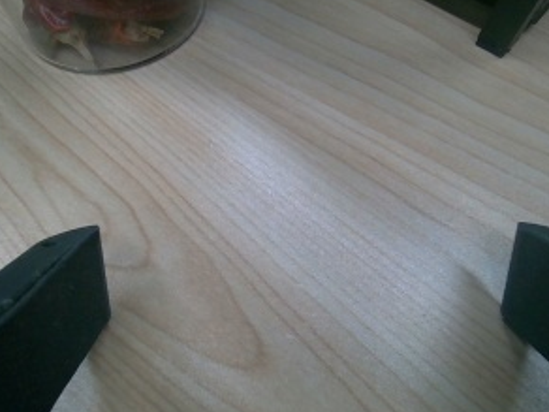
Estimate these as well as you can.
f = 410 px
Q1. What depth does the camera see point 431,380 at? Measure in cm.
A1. Estimated at 9.0 centimeters.

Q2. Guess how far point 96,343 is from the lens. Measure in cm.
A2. Approximately 9.1 centimeters.

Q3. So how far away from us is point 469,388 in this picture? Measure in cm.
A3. 8.9 centimeters.

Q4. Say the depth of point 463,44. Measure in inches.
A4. Somewhere near 5.4 inches.

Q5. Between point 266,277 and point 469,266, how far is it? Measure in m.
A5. Straight line: 0.050 meters.

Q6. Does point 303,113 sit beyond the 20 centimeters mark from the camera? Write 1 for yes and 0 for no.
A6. 0

